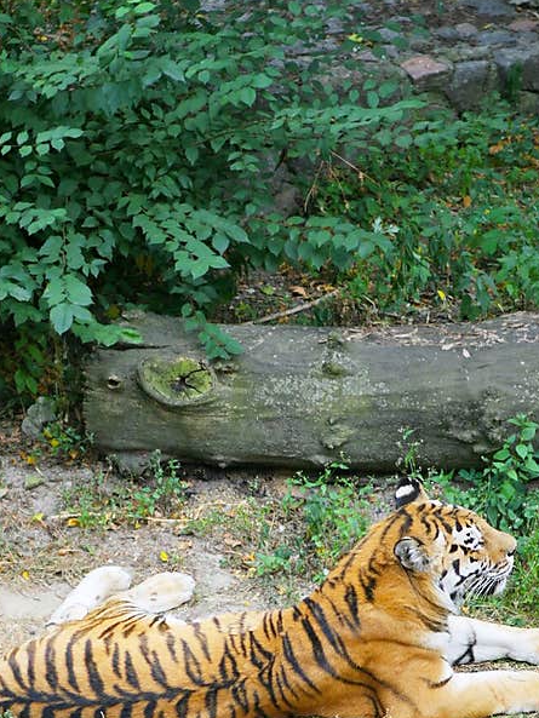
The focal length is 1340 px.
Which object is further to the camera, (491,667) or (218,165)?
(218,165)

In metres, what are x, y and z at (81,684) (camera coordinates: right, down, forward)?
(-0.63, 1.10, 4.46)

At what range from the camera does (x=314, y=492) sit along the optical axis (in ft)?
19.4

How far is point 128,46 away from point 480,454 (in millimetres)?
2350

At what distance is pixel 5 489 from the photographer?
6052 millimetres

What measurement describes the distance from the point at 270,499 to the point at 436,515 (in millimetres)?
1300

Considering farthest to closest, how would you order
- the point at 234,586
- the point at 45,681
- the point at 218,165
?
the point at 218,165
the point at 234,586
the point at 45,681

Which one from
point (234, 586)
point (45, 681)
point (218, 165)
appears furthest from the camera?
point (218, 165)

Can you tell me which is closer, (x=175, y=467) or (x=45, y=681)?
(x=45, y=681)

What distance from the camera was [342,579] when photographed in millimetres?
4679

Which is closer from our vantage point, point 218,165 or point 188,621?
point 188,621

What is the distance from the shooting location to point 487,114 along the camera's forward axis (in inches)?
336

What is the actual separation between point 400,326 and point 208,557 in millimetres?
1530

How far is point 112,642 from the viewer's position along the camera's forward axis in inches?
182

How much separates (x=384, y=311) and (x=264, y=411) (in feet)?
3.36

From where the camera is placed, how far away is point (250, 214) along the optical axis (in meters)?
6.22

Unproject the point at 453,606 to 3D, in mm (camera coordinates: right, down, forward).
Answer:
(654, 876, 4731)

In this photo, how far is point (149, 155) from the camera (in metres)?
6.13

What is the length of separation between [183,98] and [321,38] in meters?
0.73

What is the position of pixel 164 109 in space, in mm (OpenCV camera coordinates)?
(-493, -1157, 6371)

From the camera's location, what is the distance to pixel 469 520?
4.84m

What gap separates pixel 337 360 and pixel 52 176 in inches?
62.2

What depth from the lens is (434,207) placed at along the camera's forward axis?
282 inches
